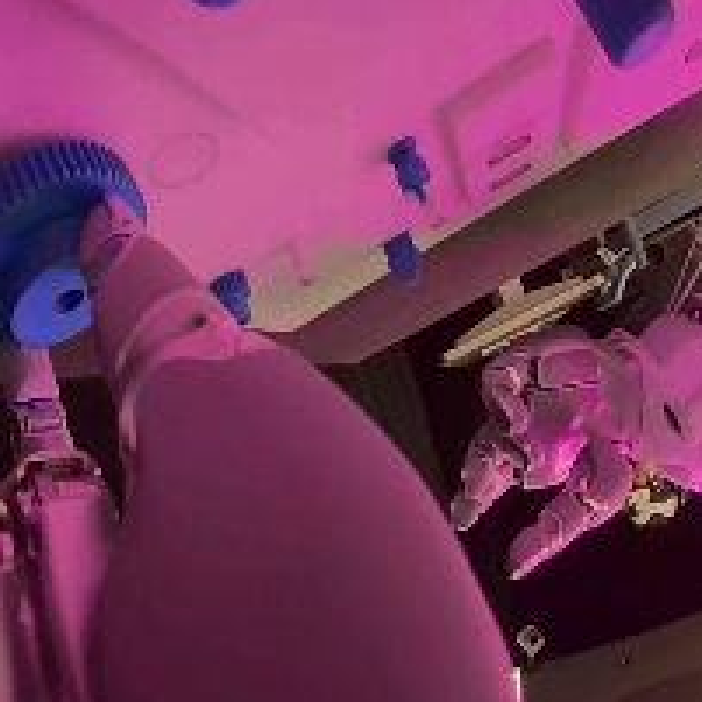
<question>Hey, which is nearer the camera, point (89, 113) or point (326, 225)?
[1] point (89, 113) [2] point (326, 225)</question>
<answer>[1]</answer>
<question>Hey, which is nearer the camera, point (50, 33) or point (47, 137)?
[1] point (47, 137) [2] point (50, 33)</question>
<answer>[2]</answer>
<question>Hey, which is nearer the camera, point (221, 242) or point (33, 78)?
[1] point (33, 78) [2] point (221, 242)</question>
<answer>[1]</answer>
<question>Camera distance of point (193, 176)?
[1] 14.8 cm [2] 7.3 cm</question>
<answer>[1]</answer>
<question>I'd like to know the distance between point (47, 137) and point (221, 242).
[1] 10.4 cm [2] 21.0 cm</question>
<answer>[1]</answer>
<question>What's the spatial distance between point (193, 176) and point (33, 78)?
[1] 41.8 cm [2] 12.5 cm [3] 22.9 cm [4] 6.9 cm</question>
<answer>[4]</answer>
